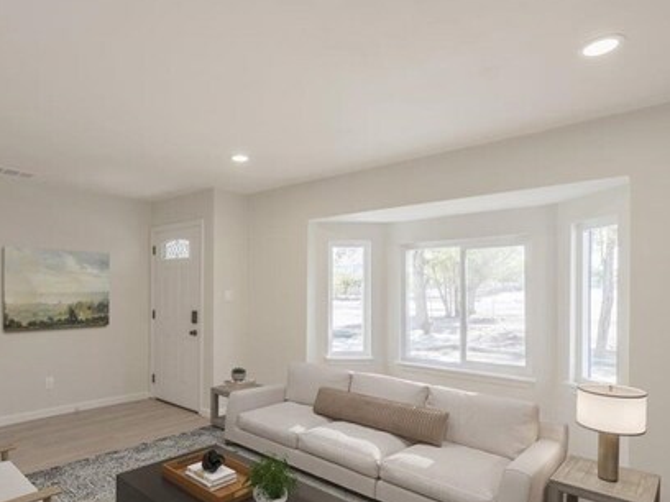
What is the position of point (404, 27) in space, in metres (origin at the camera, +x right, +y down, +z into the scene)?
(0.29, -0.97, 2.09)

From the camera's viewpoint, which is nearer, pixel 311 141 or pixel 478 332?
pixel 311 141

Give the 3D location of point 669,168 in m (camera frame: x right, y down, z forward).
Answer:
(2.00, -0.49, 3.04)

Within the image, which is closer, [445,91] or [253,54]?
[253,54]

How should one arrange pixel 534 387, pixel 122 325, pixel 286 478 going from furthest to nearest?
pixel 122 325 → pixel 534 387 → pixel 286 478

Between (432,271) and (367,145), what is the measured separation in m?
2.09

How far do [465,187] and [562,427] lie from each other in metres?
1.91

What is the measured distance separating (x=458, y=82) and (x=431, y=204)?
5.03 feet

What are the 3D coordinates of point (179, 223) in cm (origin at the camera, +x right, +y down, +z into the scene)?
(-193, -32, 534)

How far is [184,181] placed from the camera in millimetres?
4741

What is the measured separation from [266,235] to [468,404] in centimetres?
297

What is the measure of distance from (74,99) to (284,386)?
10.0 feet

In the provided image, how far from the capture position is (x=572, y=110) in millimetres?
3140

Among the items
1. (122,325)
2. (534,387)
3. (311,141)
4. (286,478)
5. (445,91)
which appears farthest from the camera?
(122,325)

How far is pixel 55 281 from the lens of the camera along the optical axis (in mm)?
4762

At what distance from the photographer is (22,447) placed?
3.62 metres

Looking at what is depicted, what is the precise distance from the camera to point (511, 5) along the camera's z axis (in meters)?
1.98

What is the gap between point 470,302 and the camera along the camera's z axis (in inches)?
199

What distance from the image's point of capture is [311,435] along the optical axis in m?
3.34

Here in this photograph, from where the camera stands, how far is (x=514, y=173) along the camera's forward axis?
3.62 meters

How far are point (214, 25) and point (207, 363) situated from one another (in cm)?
382

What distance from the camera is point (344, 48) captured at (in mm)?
2240

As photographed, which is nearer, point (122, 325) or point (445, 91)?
point (445, 91)
